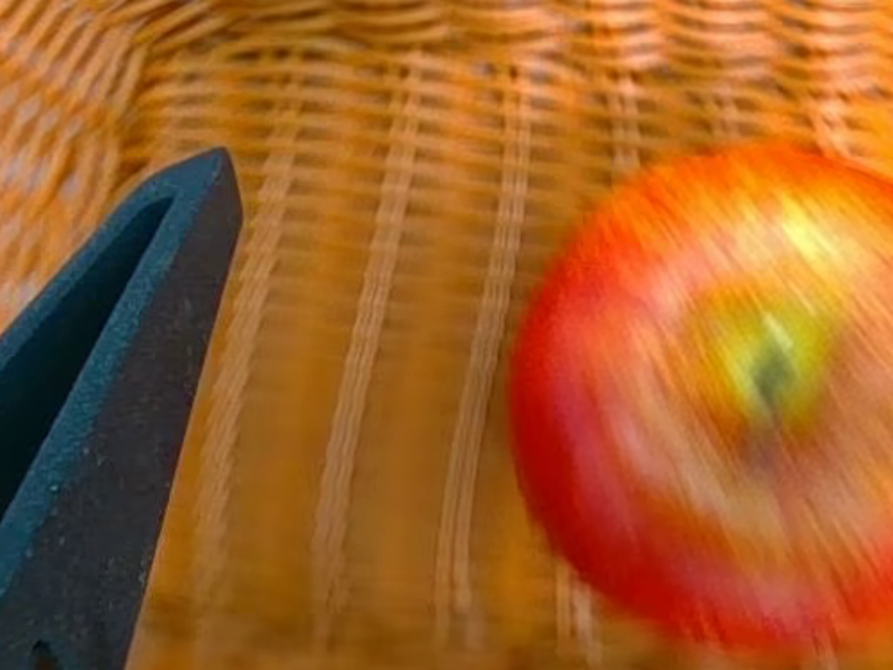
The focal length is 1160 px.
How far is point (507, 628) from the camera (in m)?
0.221
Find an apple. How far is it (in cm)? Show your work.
Pixel: (763, 403)
Edge pixels: (746, 147), (780, 650)
Size in pixels = √((780 − 746)² + (650 − 147)²) = 504 px
Actual size ≈ 7.3 cm
Distance from the camera = focal length × actual size / size in pixels = 1160 × 7.3 / 504 = 16.8 cm
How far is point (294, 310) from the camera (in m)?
0.235
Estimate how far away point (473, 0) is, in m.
0.233
